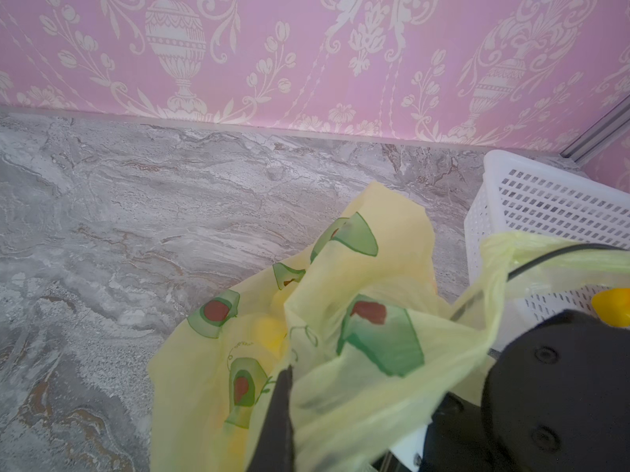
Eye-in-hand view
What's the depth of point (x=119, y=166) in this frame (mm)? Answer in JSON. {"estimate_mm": 353}
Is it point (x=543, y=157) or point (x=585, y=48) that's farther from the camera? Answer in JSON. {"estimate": "point (x=543, y=157)"}
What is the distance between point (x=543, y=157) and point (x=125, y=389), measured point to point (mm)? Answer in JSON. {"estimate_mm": 845}
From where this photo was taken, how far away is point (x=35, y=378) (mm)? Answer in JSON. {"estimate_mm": 215}
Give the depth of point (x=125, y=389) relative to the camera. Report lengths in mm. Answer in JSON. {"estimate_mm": 228}
